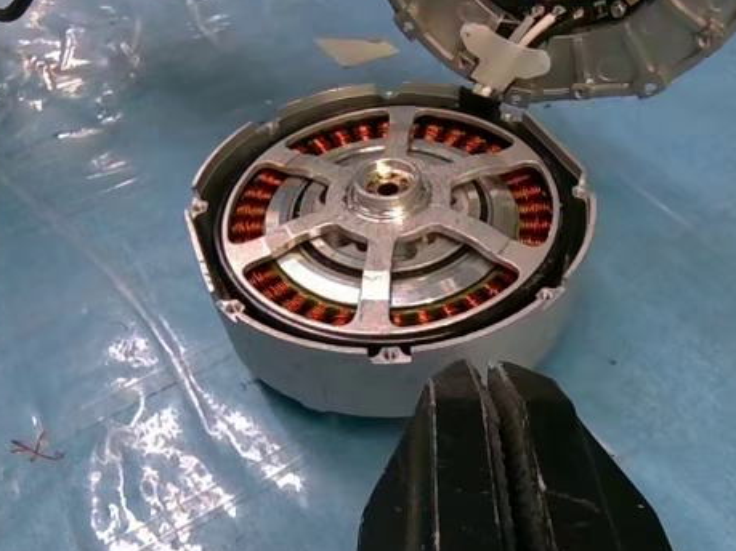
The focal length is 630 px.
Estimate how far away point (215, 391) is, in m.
0.153
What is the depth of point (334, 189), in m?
0.150
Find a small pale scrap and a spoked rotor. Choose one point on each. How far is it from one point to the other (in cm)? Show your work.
Small pale scrap: pixel (358, 50), depth ≈ 25.0 cm
Spoked rotor: pixel (388, 185), depth ≈ 15.3 cm
Gap across the image ≈ 7.7 cm
Depth gap = 25.0 − 15.3 = 9.7 cm
Distance = √(gap across the image² + depth gap²) = √(7.7² + 9.7²) = 12.4 cm
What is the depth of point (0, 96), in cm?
23.7
